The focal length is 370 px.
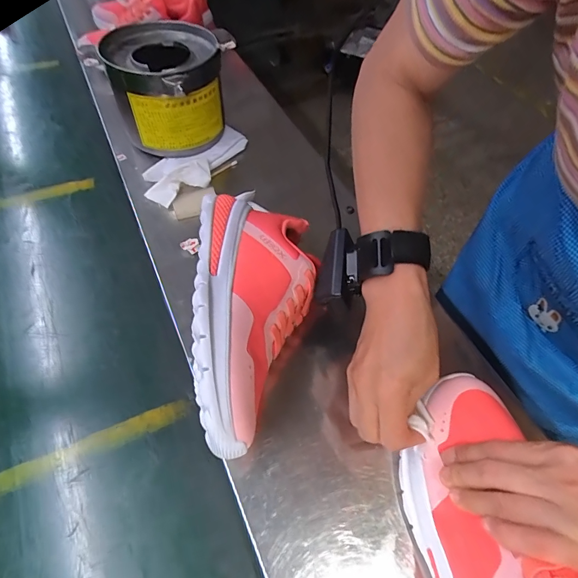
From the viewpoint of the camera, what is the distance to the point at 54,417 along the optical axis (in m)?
0.34

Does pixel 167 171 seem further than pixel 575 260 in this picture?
Yes

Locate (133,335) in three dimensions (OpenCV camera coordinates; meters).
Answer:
(-0.163, 0.049, 0.392)

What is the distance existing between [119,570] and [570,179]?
1.388ft

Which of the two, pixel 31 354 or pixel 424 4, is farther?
pixel 31 354

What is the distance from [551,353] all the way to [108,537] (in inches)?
20.92

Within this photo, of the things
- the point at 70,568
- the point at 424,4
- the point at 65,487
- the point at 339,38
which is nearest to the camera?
the point at 424,4

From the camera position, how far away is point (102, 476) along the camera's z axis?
1.041 feet

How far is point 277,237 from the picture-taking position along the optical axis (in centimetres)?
34.8

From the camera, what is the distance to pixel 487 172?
1654mm

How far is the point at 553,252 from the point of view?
38.9 centimetres

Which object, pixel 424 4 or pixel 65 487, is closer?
pixel 424 4

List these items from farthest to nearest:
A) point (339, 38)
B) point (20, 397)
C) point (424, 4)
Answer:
point (339, 38) > point (20, 397) > point (424, 4)

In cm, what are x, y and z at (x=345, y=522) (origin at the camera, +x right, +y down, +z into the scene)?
(5.4, 22.1, 35.4)

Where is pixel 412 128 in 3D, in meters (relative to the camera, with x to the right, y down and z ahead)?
(0.095, -0.123, 0.288)

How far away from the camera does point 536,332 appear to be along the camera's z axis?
0.49 m

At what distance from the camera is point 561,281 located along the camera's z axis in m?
0.39

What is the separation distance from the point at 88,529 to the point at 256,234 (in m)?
0.28

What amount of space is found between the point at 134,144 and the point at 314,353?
0.36 metres

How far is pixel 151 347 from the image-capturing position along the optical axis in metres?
0.38

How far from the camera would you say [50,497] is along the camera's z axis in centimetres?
30.6

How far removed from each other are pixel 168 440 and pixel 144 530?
2.70 inches

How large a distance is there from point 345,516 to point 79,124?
2.152 ft
